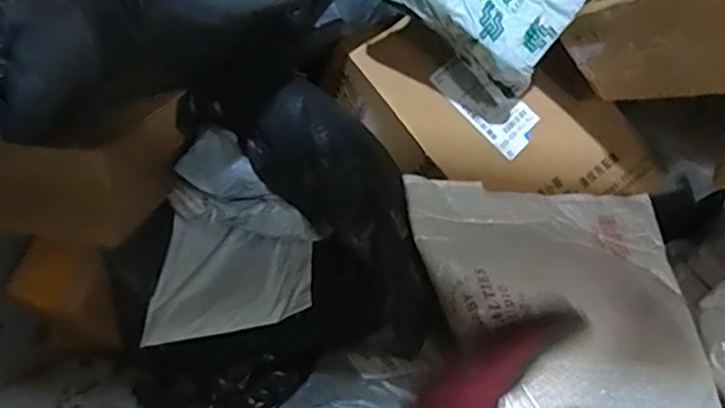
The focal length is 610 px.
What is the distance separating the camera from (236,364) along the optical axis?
21.64 inches

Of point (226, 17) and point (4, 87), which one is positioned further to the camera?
point (4, 87)

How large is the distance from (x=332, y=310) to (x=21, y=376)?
35.9cm

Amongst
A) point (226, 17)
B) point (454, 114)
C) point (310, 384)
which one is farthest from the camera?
point (454, 114)

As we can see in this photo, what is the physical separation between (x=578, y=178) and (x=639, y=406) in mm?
273

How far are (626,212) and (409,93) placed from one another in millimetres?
263

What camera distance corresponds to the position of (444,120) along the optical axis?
66.6 cm

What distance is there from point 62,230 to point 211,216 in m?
0.152

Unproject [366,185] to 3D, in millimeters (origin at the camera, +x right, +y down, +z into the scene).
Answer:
(3, -18, 584)

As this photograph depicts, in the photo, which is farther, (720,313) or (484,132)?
(484,132)

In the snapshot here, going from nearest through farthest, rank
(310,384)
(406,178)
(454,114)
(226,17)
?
(226,17), (310,384), (406,178), (454,114)

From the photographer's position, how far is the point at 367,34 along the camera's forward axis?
2.165ft

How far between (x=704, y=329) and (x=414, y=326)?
10.43 inches

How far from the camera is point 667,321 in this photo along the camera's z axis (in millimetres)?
571

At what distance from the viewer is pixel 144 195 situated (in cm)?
64.2

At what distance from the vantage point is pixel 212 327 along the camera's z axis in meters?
0.582

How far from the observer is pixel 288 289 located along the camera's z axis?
598 millimetres

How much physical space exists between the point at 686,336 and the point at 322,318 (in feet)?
1.093

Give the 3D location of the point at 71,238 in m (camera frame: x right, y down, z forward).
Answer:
(-0.298, 0.036, 0.626)

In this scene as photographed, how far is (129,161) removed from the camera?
606 mm

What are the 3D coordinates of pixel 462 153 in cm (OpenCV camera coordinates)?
(10.8, -5.5, 65.8)

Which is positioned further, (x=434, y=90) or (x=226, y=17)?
(x=434, y=90)

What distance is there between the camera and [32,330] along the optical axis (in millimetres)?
682
